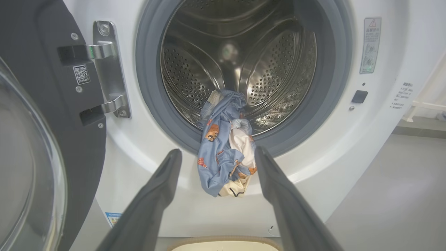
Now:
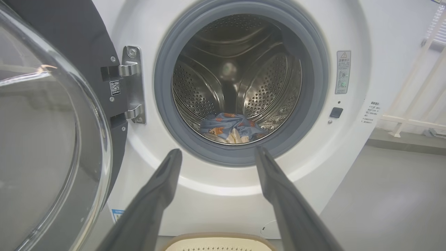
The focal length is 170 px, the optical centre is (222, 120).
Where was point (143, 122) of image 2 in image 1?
[128, 116]
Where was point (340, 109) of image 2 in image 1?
[365, 93]
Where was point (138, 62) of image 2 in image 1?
[112, 41]
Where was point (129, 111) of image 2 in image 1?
[106, 103]
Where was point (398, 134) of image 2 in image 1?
[410, 119]
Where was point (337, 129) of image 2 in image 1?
[359, 116]
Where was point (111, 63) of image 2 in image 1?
[72, 41]
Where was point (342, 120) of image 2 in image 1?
[366, 105]
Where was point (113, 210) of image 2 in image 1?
[106, 213]
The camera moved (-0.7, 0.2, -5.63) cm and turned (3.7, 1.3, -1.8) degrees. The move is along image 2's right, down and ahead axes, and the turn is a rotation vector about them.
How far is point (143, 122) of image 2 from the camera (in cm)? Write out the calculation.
Same point in image 1: (128, 116)
Lens distortion: small
Corrected for the turn = (128, 116) rotated by (-3.7, -1.3, 1.8) degrees = (123, 124)
Disparity in x = 123 − 143 = -20 px
Pixels from centre = 123 − 222 = -99 px
Depth = (focal length × move right − pixels from centre × move ahead) ÷ disparity = (170 × (-0.7) − (-99) × (-5.63)) ÷ (-20) = (-119 − 557.37) ÷ (-20) = -676.37 ÷ (-20) = 33.8 cm
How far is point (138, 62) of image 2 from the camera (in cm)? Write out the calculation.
Same point in image 1: (112, 41)
Lens distortion: small
Corrected for the turn = (112, 41) rotated by (-3.7, -1.3, 1.8) degrees = (112, 50)
Disparity in x = 112 − 138 = -26 px
Pixels from centre = 112 − 222 = -110 px
Depth = (focal length × move right − pixels from centre × move ahead) ÷ disparity = (170 × (-0.7) − (-110) × (-5.63)) ÷ (-26) = (-119 − 619.3) ÷ (-26) = -738.3 ÷ (-26) = 28.4 cm
